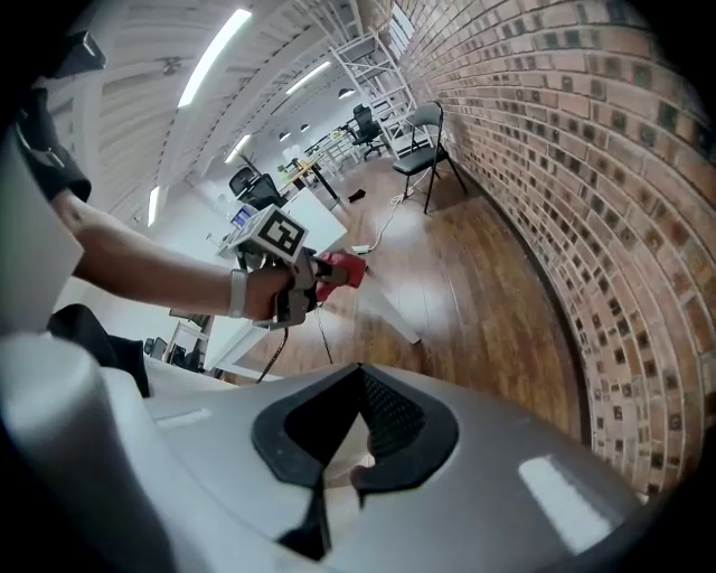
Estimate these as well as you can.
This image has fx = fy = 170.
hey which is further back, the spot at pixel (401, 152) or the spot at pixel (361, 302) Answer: the spot at pixel (401, 152)
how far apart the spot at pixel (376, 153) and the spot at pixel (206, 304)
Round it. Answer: about 4.4 m
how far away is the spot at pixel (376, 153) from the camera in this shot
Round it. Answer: about 3.3 m
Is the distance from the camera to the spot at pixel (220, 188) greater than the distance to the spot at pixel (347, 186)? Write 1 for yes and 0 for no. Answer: 1
